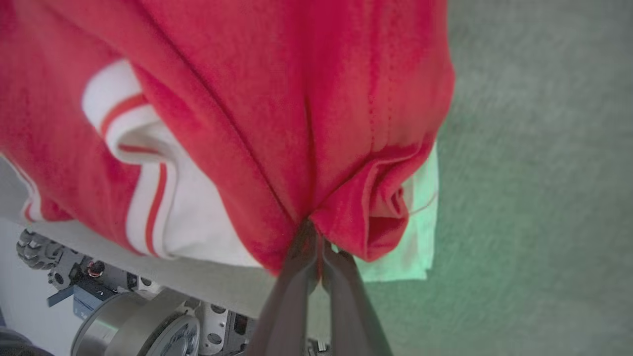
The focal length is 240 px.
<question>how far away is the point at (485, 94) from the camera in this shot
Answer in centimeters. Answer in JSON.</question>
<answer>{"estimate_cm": 7.3}</answer>
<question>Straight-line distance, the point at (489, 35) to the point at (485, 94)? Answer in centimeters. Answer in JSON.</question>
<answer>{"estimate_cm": 1.6}</answer>
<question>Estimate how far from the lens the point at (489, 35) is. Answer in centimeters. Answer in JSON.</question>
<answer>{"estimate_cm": 6.6}</answer>
